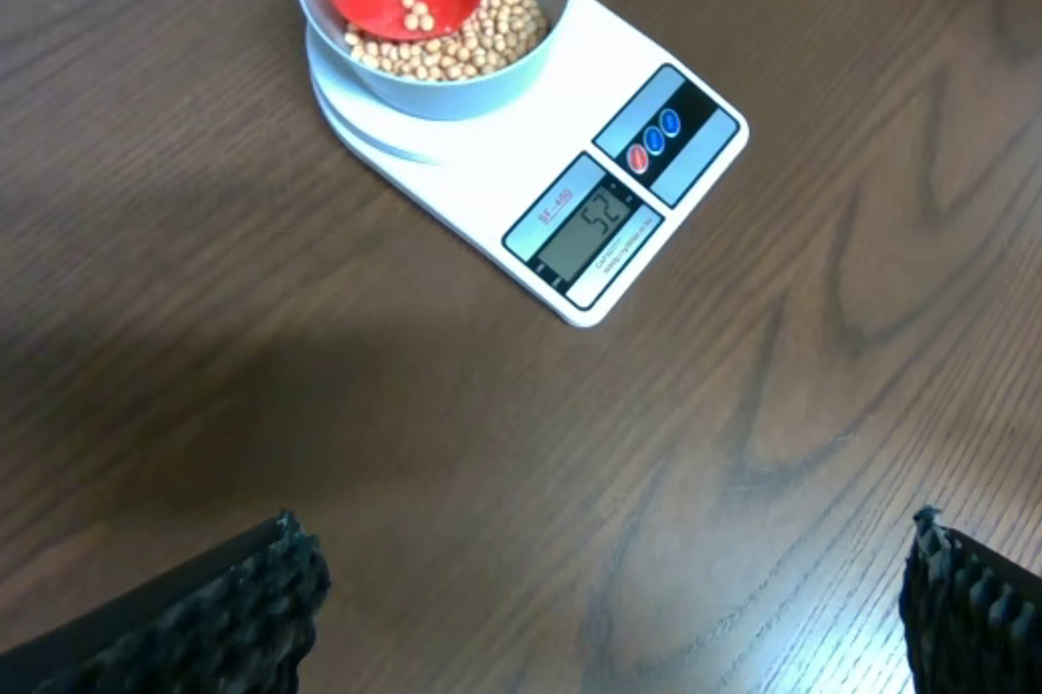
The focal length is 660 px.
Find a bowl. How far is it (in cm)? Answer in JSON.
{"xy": [433, 99], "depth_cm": 28.5}
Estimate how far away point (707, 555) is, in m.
0.31
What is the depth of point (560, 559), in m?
0.30
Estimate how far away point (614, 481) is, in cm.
31.7
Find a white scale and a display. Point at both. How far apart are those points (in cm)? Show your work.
White scale: pixel (522, 172), depth ≈ 33.1 cm
Display: pixel (594, 222), depth ≈ 33.3 cm
Offset in the image plane ≈ 4.4 cm
Depth offset = 33.3 - 33.1 = 0.2 cm
Total distance = sqrt(offset in the image plane^2 + depth offset^2) = sqrt(4.4^2 + 0.2^2) = 4.4 cm
